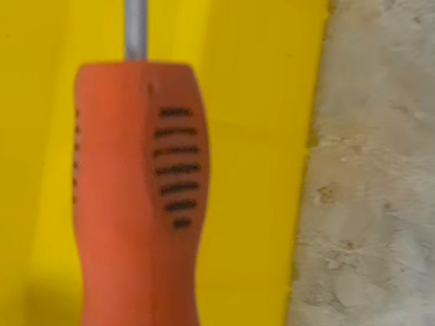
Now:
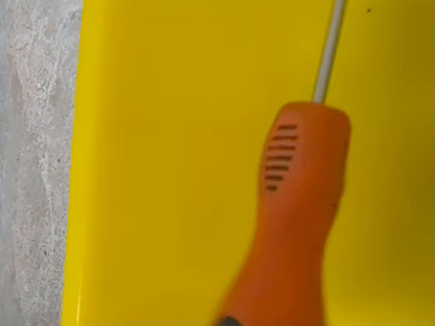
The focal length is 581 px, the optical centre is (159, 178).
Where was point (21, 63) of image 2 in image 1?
out of view
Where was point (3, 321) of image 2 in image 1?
out of view
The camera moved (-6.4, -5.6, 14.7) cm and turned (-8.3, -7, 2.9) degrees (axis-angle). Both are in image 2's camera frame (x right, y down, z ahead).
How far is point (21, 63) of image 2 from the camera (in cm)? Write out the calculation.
In image 1: out of view, so can't triangulate
Depth by eye: about 35.5 cm
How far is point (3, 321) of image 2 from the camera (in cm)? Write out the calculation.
In image 1: out of view, so can't triangulate
Depth by eye: about 37.9 cm
